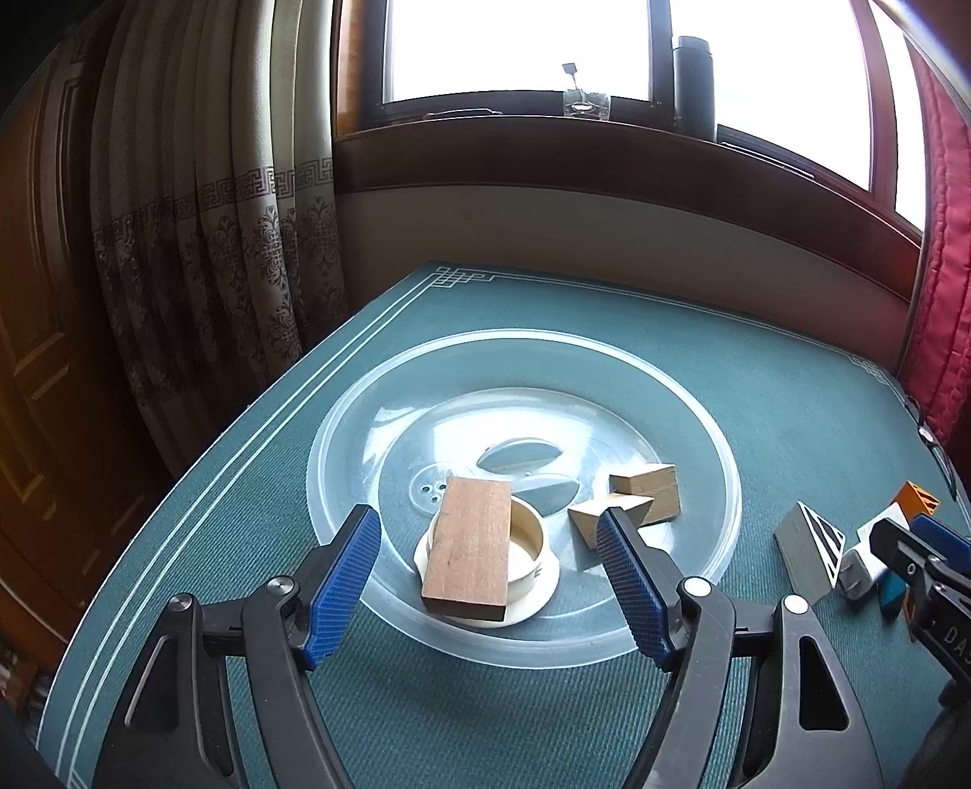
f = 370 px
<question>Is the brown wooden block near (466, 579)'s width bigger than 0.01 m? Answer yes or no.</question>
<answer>Yes</answer>
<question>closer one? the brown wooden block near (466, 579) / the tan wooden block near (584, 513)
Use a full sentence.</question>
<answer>Of the brown wooden block near (466, 579) and the tan wooden block near (584, 513), the lower depth value goes to the brown wooden block.</answer>
